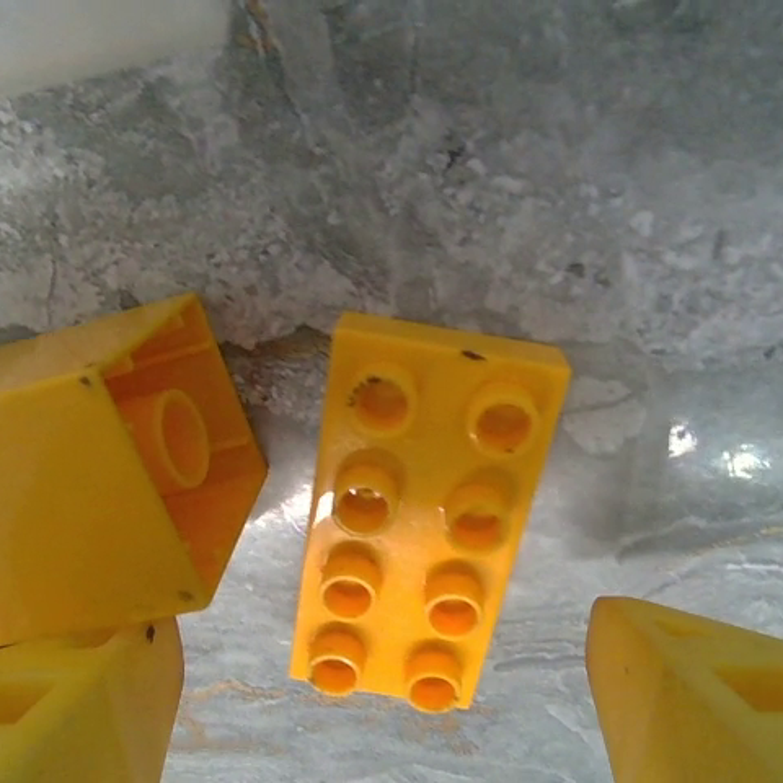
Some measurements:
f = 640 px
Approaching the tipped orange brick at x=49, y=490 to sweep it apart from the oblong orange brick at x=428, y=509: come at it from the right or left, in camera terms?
Right

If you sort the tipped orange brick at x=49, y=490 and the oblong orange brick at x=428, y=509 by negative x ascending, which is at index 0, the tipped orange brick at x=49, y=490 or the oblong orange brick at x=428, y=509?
The oblong orange brick

